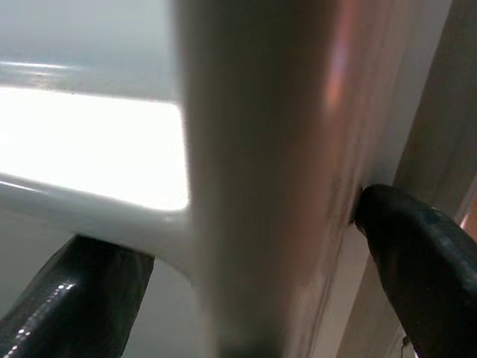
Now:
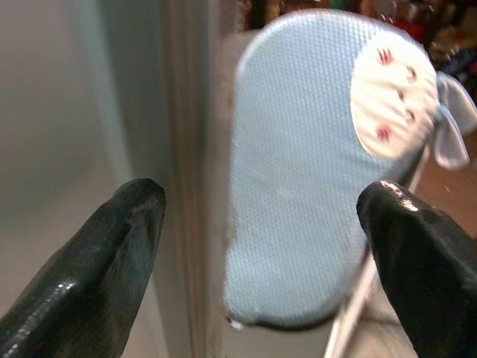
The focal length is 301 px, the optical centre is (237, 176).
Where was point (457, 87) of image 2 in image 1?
out of view
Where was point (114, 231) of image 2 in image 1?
on the gripper
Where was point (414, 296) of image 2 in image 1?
on the gripper
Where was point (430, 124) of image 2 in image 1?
out of view
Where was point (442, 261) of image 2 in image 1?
on the gripper
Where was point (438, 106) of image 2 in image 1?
out of view
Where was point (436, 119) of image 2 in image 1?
out of view
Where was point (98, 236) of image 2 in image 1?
on the gripper
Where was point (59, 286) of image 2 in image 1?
on the gripper
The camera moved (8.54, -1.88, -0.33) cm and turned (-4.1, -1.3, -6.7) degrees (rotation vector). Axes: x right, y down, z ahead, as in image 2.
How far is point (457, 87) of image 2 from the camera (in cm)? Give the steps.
Match in image 1: out of view, so can't triangulate
Depth by eye ≈ 36.7 cm
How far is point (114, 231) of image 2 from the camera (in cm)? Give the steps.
Match in image 1: it moves with the camera, so can't triangulate
Depth by eye ≈ 6.7 cm
